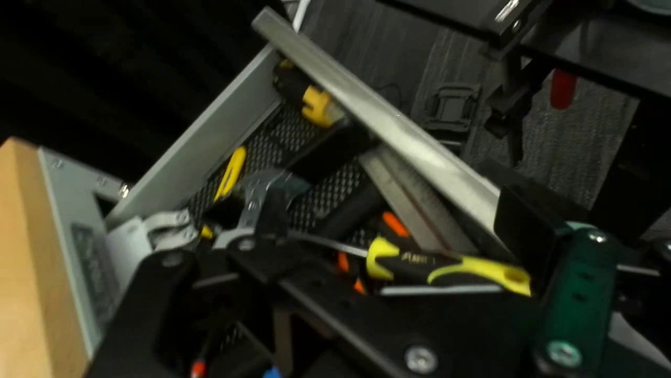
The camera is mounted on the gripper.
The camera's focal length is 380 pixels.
Based on this photo, what's the distance between the surface at (166, 268) and the surface at (119, 323) (cm)? Reply in plain English.
Answer: The surface at (166, 268) and the surface at (119, 323) sit about 2.0 cm from each other.
Based on this photo, what's the distance between the surface at (293, 271) and the surface at (478, 317) (cm)? Reply in plain English.
Answer: The surface at (293, 271) and the surface at (478, 317) sit about 4.4 cm from each other.
Based on this photo, what's the distance between the surface at (403, 349) and the surface at (347, 357) (cm)? Reply in plain English.
Answer: The surface at (403, 349) and the surface at (347, 357) sit about 1.2 cm from each other.
What depth would a depth sensor at the camera report for the surface at (166, 268) (cm)? Reply in plain English.
Answer: The distance between the lens and the surface at (166, 268) is 10.0 cm.
What depth does the camera see the surface at (409, 331) at (cm)? Reply in plain English.
Answer: The surface at (409, 331) is at a depth of 7.4 cm.
Is the surface at (403, 349) nearer the camera than the surface at (293, 271), or is it the reverse? Reply in plain English.
Answer: Of the surface at (403, 349) and the surface at (293, 271), the lower depth value goes to the surface at (403, 349).
Give me the depth of the surface at (119, 323). (Unit: cm) Reply in plain English.
Answer: In this image, the depth of the surface at (119, 323) is roughly 8.1 cm.
Tell me the distance between the camera and the surface at (478, 317). (Unit: cm) Reply in plain English.
Answer: Seen from the camera, the surface at (478, 317) lies at a depth of 8.5 cm.
